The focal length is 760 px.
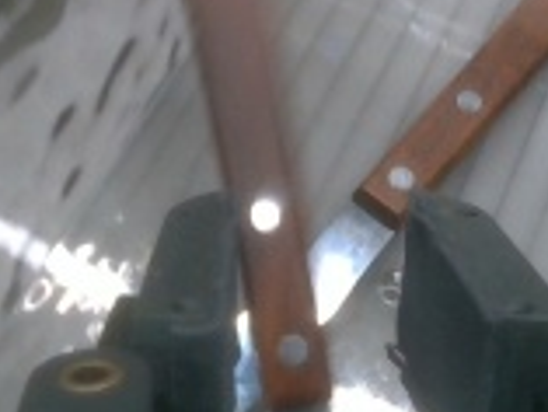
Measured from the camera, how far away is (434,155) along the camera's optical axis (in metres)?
0.179

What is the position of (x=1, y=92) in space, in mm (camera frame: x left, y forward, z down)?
(70, 192, -29)

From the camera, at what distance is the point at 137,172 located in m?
0.189

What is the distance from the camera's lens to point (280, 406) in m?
0.164

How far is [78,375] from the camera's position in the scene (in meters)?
0.070

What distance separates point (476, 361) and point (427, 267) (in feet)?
0.059

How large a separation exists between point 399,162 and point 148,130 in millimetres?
64

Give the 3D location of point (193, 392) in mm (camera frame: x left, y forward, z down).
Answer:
(8, 76, 19)

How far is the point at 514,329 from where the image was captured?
7.4 centimetres

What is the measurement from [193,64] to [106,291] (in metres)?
0.066

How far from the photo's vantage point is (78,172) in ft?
0.613

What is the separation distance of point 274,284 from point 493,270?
0.294ft

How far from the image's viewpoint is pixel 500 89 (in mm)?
188

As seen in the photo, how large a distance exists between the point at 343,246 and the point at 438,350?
0.293 ft

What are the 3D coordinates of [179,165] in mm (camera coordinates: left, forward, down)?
(24, 191, -10)

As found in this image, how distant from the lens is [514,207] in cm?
19.1

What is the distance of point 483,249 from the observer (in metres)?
0.089

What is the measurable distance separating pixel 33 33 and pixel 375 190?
99mm
